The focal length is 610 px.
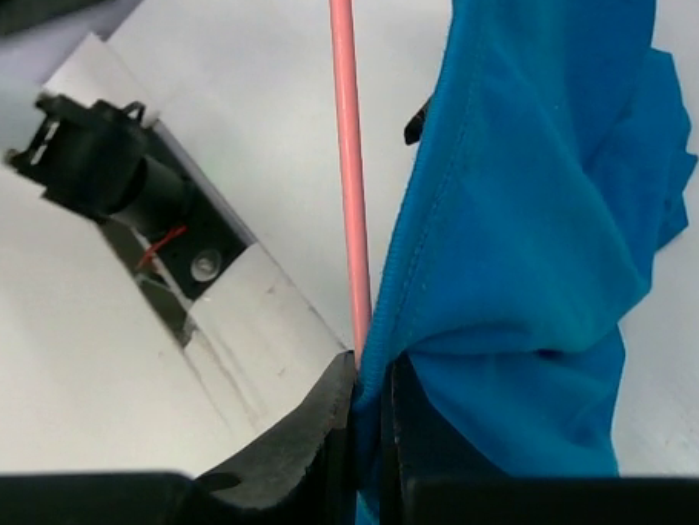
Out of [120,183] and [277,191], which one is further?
[277,191]

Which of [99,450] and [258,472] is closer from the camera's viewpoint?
[258,472]

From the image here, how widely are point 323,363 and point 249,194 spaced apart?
0.18 m

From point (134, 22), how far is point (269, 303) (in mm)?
407

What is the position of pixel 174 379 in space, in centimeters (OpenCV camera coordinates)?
(-15.0, 10.2, 53.2)

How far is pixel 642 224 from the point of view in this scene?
1.192ft

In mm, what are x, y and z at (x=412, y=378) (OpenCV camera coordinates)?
(13, 23, 121)

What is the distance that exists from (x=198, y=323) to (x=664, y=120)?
0.39 m

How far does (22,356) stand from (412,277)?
607 mm

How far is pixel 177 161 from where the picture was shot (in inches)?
23.54

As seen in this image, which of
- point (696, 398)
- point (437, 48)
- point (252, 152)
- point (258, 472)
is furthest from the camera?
point (252, 152)

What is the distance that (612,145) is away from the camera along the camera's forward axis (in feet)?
1.21

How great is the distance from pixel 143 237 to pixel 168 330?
91 millimetres

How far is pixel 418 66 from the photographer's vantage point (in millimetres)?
512

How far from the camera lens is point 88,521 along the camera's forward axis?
0.03 m

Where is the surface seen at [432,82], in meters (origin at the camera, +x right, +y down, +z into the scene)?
(0.069, -0.149, 0.503)

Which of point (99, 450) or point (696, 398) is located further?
point (99, 450)

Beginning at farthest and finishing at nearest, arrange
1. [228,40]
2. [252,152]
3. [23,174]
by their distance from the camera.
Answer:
[228,40]
[252,152]
[23,174]

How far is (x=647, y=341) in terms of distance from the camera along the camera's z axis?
1.213 feet

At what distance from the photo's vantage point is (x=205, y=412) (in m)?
0.51

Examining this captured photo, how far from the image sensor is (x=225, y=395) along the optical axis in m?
0.50

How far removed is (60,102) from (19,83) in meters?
0.03

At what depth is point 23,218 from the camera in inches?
27.17
